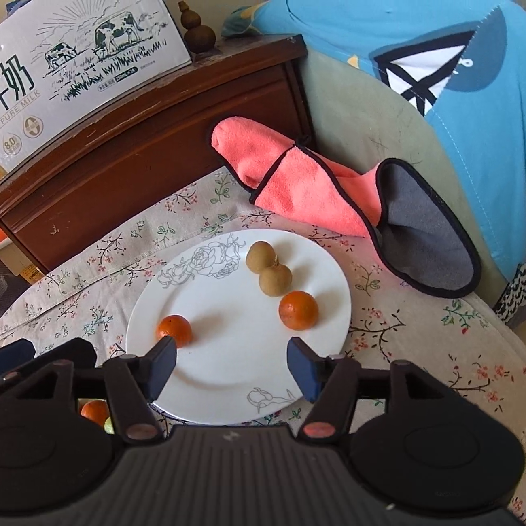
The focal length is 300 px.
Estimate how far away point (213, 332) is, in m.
0.259
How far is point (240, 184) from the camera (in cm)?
36.3
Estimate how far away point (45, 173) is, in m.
0.297
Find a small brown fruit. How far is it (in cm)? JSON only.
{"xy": [275, 278], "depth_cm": 25.7}
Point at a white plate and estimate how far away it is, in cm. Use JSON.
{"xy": [230, 377], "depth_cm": 22.4}
